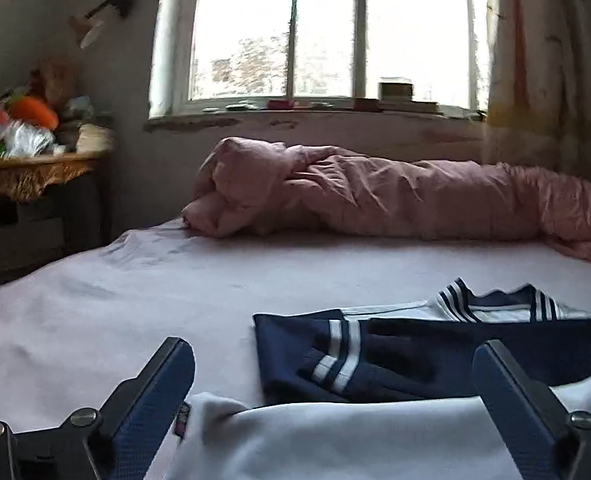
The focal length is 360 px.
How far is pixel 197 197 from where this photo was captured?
0.980m

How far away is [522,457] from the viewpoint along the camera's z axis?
6.3cm

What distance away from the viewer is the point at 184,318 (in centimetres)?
44.9

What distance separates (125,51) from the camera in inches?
48.13

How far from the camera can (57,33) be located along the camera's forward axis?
47.71 inches

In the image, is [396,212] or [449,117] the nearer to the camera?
[396,212]

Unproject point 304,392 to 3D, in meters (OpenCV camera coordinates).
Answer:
(0.006, 0.131, 0.295)

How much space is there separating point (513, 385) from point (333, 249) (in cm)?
70.9

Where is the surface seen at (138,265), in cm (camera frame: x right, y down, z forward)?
(-30.3, 4.9, 65.9)

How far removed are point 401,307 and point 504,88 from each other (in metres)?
0.932

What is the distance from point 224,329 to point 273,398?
0.487 ft

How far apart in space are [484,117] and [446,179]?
39.6cm

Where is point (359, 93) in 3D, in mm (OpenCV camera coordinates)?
(236, -565, 1306)

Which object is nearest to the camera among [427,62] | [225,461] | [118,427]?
[118,427]

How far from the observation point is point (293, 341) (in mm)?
385

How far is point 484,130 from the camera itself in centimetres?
106.6

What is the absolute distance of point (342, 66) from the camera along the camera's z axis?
1.307 meters

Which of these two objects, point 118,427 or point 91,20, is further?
point 91,20

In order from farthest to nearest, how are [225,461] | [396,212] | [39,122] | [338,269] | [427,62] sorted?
[427,62]
[39,122]
[396,212]
[338,269]
[225,461]

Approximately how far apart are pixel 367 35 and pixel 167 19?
0.825m

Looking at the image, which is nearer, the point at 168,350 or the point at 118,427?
the point at 118,427

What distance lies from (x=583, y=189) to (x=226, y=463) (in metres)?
1.044

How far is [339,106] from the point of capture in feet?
4.010
